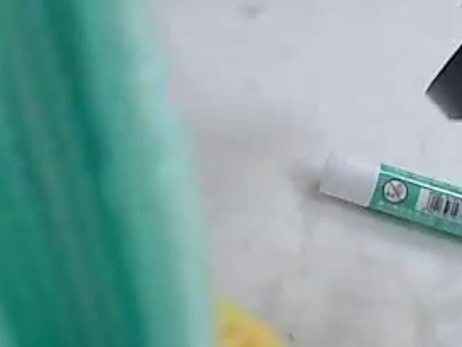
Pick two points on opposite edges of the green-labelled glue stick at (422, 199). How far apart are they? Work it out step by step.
Actual size: about 1.9 cm
Endpoints: (415, 223), (430, 179)
Size in the image = sqrt((430 - 415)^2 + (223 - 179)^2) = 46 px
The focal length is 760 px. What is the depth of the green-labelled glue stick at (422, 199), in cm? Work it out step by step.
Depth = focal length * actual size / size in the image = 760 * 1.9 / 46 = 31.4 cm
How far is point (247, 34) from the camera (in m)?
0.422
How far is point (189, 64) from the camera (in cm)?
39.7
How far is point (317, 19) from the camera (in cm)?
43.8
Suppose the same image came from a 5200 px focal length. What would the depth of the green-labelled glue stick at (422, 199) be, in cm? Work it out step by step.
Depth = focal length * actual size / size in the image = 5200 * 1.9 / 46 = 214.8 cm
